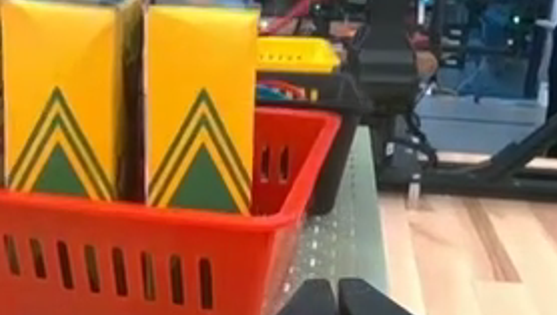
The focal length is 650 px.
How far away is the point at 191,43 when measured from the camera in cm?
15.3

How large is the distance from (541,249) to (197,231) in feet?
1.807

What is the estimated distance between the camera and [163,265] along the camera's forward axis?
15.2 cm

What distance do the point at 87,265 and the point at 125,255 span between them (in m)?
0.011

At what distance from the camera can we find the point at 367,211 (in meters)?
0.319

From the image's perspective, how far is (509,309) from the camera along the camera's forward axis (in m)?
0.506

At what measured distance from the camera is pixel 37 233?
15.5 cm

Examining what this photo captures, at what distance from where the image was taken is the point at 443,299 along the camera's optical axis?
0.516 m

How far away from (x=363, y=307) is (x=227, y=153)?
0.076 m

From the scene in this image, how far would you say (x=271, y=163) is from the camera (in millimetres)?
247

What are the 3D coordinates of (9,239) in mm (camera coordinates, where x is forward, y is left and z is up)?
(159, 66, -20)

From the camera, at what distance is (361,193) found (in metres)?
0.343

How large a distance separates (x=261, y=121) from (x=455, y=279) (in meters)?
0.367

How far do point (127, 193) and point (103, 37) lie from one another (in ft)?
0.140

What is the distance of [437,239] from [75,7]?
1.765 ft

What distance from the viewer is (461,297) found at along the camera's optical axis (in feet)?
1.709

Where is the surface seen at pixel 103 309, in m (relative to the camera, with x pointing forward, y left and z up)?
(0.163, 0.044, -0.039)

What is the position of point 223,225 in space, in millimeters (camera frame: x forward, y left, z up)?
(143, 12, -15)
